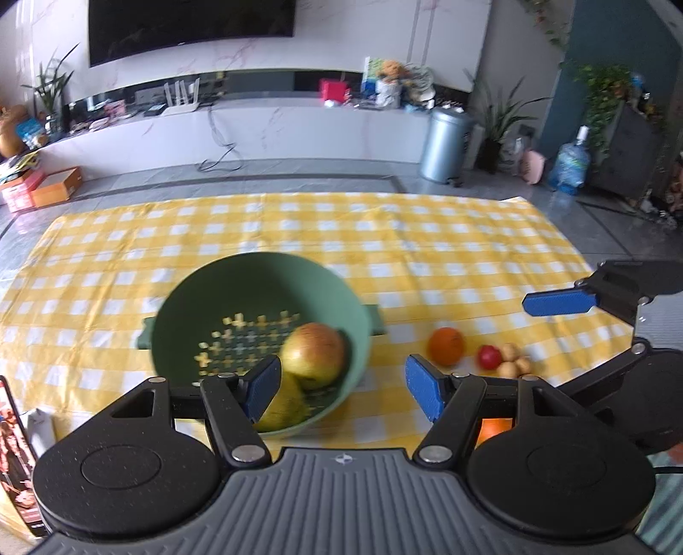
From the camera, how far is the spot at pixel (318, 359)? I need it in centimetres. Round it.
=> Roughly 28cm.
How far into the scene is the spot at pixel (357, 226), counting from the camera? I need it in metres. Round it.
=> Approximately 0.53m.
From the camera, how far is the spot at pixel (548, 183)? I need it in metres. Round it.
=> It's 2.11m away.
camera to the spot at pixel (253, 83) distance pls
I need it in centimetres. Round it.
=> About 156cm from the camera.
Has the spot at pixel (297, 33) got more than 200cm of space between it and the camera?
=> no
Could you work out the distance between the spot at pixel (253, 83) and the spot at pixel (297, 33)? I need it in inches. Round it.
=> 16in
